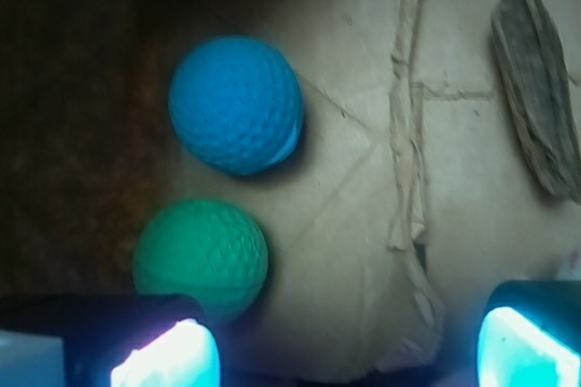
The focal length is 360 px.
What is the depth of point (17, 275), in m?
0.095
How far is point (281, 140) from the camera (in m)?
0.105
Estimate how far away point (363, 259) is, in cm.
11.8
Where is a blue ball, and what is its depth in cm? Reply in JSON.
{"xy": [234, 102], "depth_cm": 9.6}
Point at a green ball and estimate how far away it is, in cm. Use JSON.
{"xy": [201, 256], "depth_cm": 9.9}
